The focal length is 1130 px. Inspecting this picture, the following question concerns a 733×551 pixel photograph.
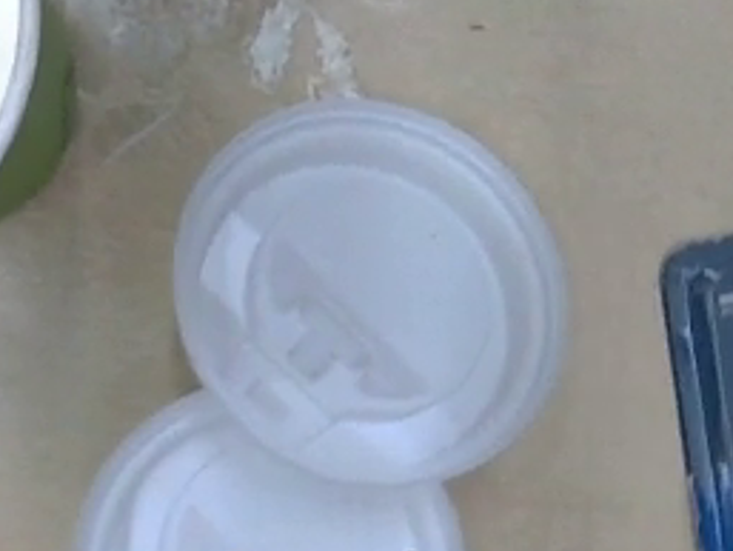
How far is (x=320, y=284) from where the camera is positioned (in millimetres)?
276

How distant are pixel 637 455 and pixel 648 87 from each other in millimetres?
93

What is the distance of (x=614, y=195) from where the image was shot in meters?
0.291

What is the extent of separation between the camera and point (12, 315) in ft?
0.918

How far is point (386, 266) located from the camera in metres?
0.277

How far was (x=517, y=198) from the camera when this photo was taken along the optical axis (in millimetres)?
276

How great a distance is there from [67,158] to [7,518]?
9.2 cm

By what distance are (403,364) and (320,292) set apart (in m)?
0.027

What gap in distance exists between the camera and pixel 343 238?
0.278 metres

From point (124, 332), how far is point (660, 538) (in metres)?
0.149

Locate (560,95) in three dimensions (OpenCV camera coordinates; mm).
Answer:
(48, -44, 290)

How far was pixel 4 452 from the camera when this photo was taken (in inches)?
11.02

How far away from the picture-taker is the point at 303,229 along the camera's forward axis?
27.7 centimetres

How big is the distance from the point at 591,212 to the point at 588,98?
0.028m

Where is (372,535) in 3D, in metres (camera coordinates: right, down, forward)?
(0.001, 0.063, 0.269)

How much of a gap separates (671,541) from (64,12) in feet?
0.669

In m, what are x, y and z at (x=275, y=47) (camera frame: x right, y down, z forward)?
(-0.023, -0.055, 0.284)

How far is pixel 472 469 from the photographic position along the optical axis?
28.6 cm
